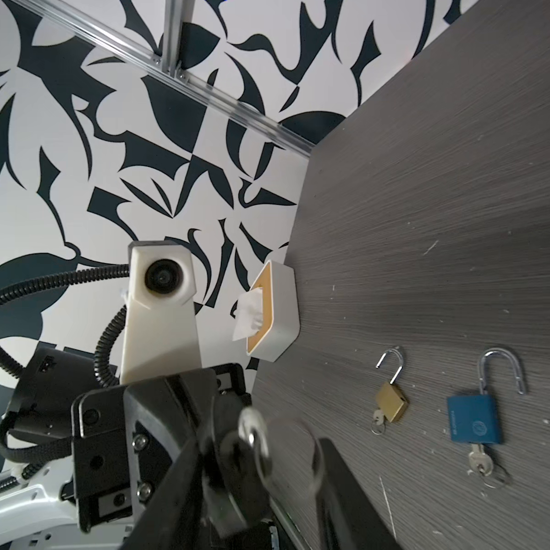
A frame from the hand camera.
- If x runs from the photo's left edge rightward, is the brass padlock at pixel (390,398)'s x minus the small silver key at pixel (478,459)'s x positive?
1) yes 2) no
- 2
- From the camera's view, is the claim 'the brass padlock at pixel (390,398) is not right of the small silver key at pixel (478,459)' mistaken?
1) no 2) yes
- 1
